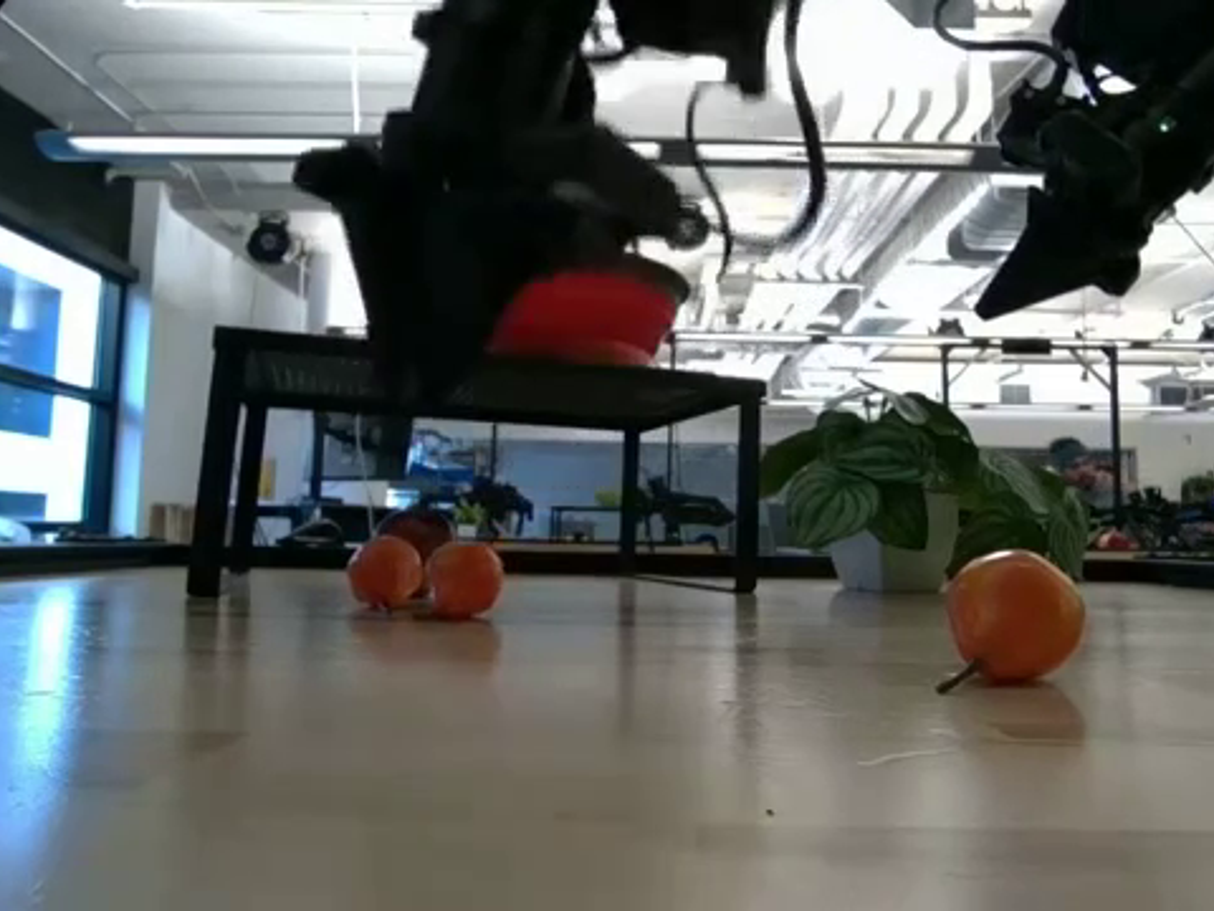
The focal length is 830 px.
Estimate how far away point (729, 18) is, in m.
0.303
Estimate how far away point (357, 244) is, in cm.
32.6
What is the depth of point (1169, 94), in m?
0.466
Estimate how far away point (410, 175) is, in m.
0.334
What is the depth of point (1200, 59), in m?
0.463
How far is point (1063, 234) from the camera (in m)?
0.494
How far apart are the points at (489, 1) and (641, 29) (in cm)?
5.9
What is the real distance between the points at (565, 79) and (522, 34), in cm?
2.6
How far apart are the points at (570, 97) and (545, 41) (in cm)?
2.8
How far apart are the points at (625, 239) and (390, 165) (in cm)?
10.3
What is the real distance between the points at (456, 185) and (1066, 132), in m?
0.317
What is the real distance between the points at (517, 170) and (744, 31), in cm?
11.1
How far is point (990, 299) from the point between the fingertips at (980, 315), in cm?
1.2
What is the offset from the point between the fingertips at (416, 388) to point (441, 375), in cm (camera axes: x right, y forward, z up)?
1.4, -1.6, 0.3
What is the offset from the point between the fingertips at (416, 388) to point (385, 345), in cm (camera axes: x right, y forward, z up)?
-1.3, 0.2, 1.7
